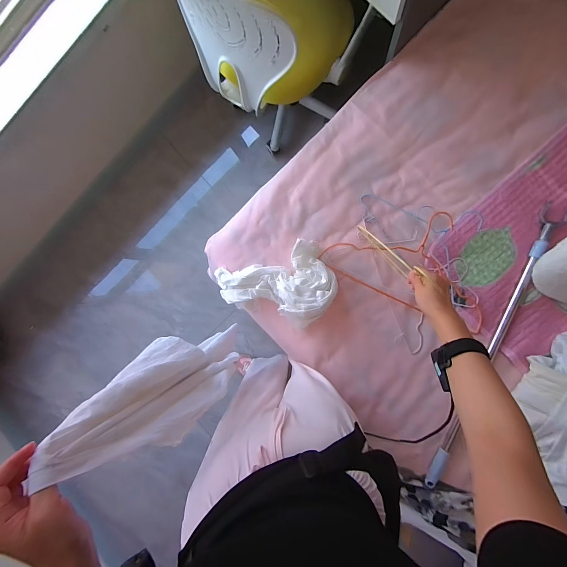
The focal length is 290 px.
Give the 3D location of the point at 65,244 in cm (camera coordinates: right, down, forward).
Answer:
(-100.2, -18.0, 133.5)

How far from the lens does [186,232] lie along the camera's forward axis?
4.492 ft

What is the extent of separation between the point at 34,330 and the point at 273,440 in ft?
4.924

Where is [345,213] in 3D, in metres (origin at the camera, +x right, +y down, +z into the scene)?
(0.166, -0.186, 0.776)

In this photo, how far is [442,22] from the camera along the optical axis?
690 millimetres

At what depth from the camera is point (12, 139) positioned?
97.9 cm

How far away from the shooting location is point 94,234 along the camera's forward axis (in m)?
1.367

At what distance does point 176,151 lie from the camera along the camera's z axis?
133.9 cm

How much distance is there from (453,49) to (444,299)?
25.14 inches

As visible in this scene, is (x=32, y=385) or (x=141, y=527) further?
(x=32, y=385)

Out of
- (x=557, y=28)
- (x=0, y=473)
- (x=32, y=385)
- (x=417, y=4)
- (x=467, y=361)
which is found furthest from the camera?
(x=32, y=385)

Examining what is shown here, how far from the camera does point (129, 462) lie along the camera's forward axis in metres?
1.269

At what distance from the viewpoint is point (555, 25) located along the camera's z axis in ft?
2.234

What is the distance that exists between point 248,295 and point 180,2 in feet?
2.544

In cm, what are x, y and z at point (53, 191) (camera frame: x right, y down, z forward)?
(-95.6, -38.4, 120.6)

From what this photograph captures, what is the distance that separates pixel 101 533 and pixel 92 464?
131.5 cm

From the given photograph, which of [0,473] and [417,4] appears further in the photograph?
[417,4]

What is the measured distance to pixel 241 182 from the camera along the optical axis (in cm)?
128.4

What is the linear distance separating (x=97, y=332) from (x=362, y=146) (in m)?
1.374

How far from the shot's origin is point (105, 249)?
1409mm

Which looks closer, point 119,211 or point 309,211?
point 309,211

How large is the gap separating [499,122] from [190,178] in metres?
1.225

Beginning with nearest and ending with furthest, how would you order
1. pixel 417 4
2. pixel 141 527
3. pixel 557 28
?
pixel 417 4
pixel 557 28
pixel 141 527
